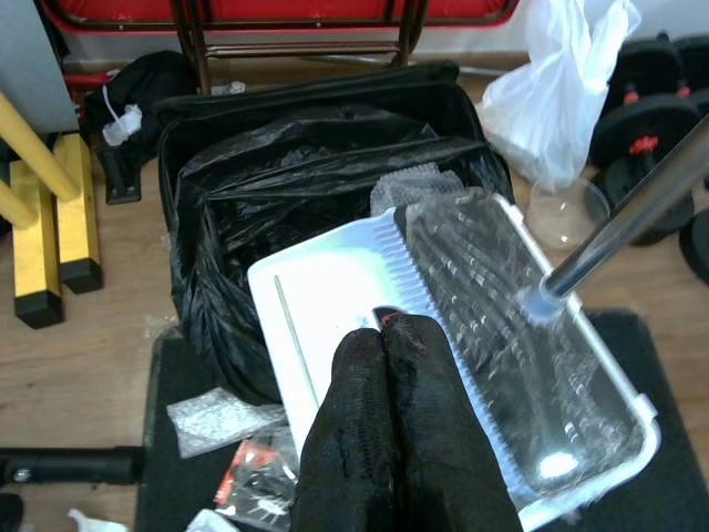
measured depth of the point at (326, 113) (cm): 64
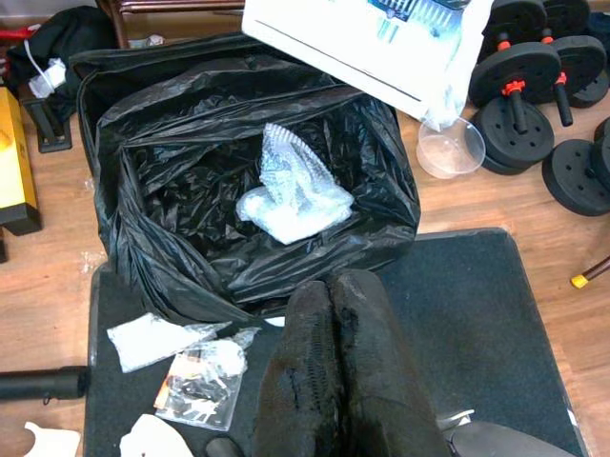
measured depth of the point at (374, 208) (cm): 71
